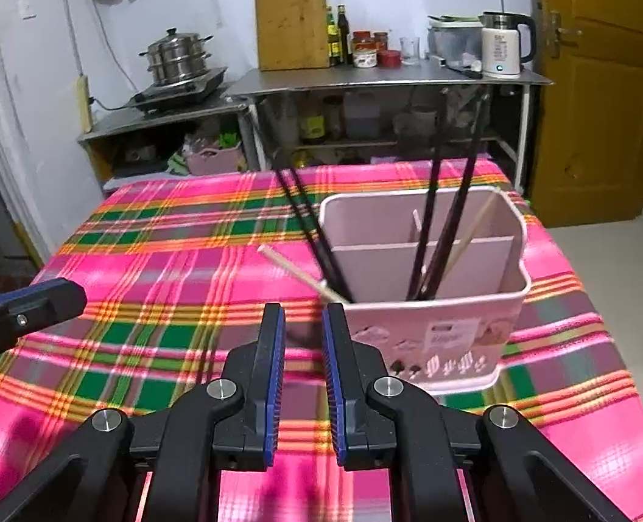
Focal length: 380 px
i need the depth for point x=312, y=191
Measure in meters. No need to be exact. Answer: ~0.60 m
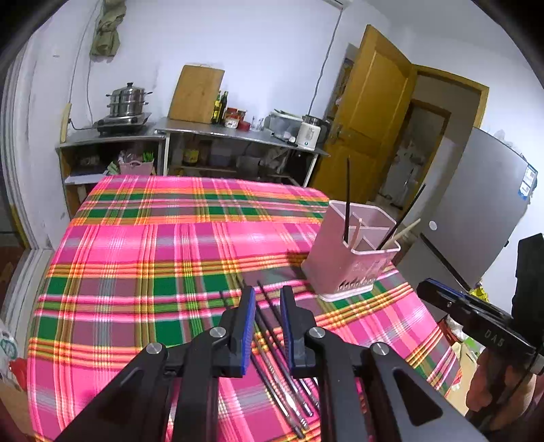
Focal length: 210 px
i need the depth for point x=405, y=168
Measure in meters. No need to be exact. Answer: ~3.22 m
